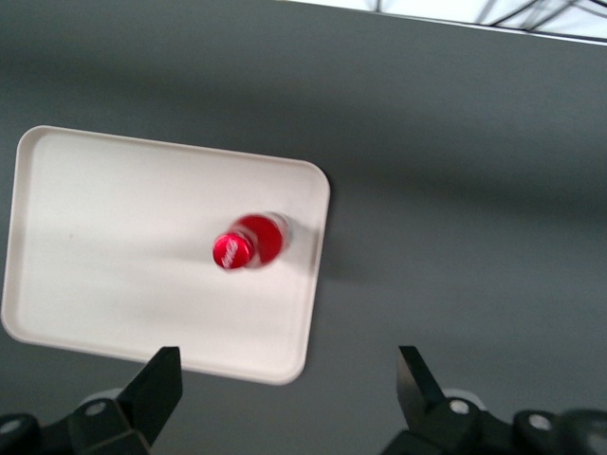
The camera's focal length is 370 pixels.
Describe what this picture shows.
A small bottle with a red cap and label sits on a pale rectangular tray on a grey surface, with two black gripper fingers at the bottom edge.
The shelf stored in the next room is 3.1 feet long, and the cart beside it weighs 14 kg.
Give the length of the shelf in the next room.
3.1 feet
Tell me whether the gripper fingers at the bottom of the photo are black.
Yes, they are black.
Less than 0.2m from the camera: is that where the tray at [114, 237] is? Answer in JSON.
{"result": false}
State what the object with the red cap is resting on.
The red-capped bottle is on the pale tray.
